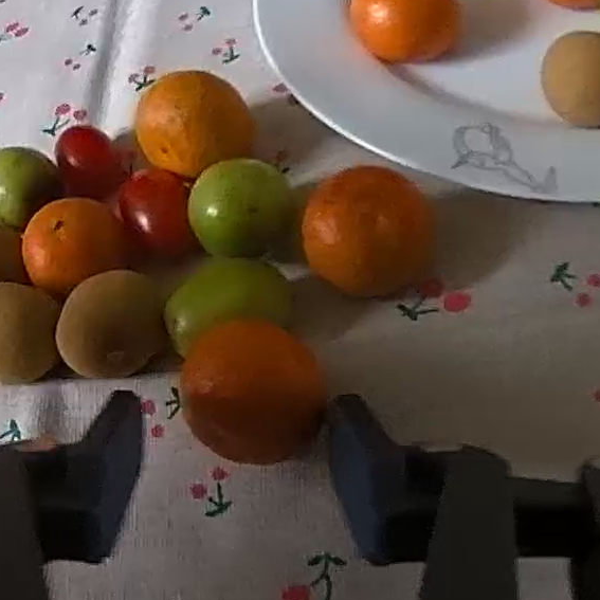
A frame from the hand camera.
Query: If you traced a finger across the picture starting from its right side, would it hit the orange @ (251, 385) after the kiwi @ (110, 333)?
Result: No
Query: If things can only be pushed rightward in the camera's view, which of the orange @ (251, 385) or the kiwi should be pushed to widen the gap between them?
Result: The orange
